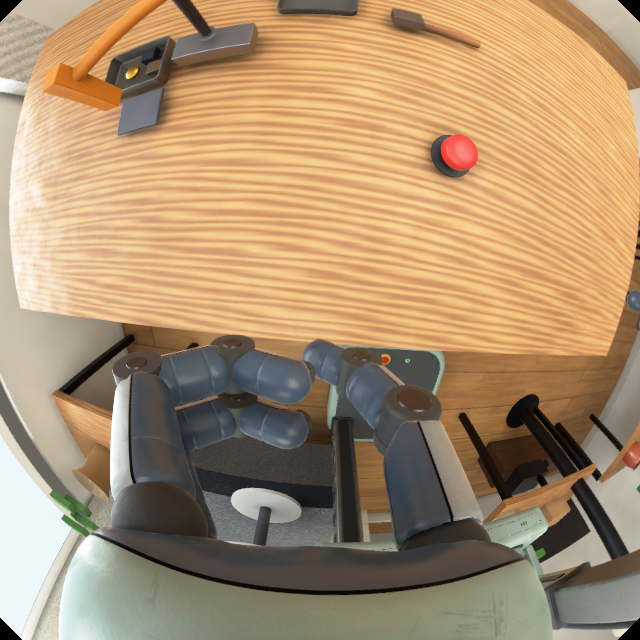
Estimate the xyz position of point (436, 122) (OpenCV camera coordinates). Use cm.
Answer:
(17.6, -29.8, 29.1)

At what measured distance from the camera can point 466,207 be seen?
1.110 ft

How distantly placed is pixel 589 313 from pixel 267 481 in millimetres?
1296

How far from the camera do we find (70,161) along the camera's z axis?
0.965ft

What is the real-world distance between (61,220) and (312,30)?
0.604 meters

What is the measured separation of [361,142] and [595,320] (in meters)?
0.682

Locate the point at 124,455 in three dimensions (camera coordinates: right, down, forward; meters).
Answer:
(-0.039, 0.027, 0.037)

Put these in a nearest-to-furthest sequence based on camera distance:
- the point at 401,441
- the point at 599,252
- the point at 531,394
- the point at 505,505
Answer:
1. the point at 401,441
2. the point at 599,252
3. the point at 505,505
4. the point at 531,394

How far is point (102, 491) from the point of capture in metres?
0.616

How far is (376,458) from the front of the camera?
5.254 ft

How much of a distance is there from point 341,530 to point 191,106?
1.071 metres

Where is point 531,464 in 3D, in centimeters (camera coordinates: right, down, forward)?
(156.5, 106.9, 129.2)

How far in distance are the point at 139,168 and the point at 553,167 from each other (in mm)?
739

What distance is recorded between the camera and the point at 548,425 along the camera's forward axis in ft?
4.112

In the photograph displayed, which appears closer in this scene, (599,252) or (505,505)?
(599,252)

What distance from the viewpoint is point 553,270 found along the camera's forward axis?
364 mm

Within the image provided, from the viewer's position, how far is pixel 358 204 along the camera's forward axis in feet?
1.136

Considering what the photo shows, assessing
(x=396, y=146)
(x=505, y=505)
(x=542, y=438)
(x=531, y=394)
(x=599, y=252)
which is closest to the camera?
(x=396, y=146)

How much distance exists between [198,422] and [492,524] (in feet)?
2.280

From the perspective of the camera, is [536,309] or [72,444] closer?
[536,309]

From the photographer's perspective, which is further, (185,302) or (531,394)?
(531,394)

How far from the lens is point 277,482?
1005 mm

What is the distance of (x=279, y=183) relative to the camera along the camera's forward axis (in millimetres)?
337
